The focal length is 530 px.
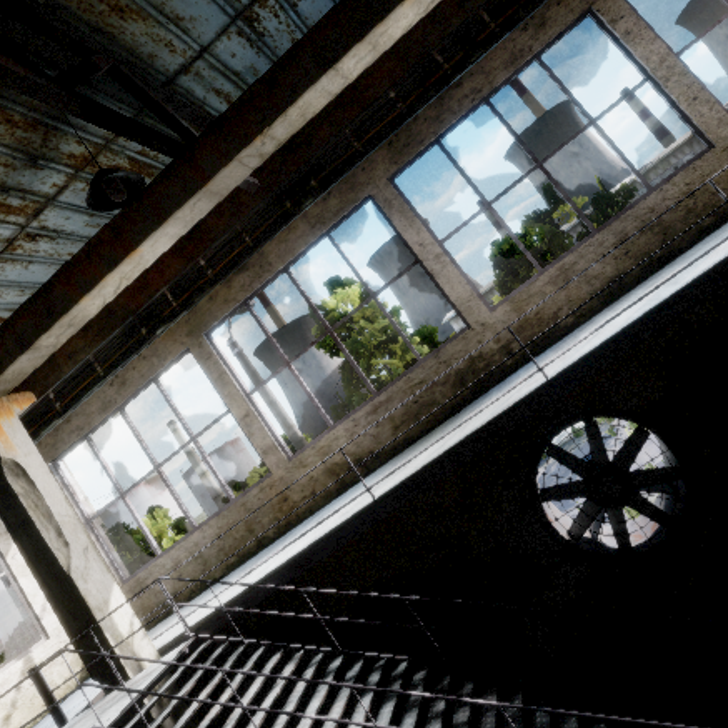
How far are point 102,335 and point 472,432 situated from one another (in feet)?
24.0

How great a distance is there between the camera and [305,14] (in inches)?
261

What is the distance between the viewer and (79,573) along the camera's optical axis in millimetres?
6627

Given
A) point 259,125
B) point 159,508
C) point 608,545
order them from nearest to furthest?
point 259,125
point 608,545
point 159,508

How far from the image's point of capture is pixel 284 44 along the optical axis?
689 cm

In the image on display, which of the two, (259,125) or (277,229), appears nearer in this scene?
(259,125)

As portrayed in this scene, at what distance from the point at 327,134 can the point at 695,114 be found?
5.30 m

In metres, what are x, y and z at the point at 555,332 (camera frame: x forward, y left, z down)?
(7.63, -2.79, -0.48)

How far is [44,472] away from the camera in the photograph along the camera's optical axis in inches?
276

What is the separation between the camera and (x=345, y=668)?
29.9 feet

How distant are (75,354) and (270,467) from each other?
4.29 metres

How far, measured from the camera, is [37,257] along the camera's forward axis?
7.88 metres

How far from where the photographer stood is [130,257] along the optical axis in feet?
19.5

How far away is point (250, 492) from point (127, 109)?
6100 mm

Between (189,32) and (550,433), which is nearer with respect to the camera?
(189,32)

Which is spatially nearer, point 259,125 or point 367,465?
point 259,125

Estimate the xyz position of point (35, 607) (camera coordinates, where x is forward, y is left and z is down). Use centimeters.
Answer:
(955, 547, 401)

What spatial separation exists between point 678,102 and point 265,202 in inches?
245

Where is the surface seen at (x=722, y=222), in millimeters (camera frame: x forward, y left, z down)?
(6875, -4829, -1913)

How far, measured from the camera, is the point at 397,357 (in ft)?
90.1

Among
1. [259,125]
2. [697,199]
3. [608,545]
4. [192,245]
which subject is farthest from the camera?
[192,245]

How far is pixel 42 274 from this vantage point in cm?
831

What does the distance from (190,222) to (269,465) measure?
4.52 metres
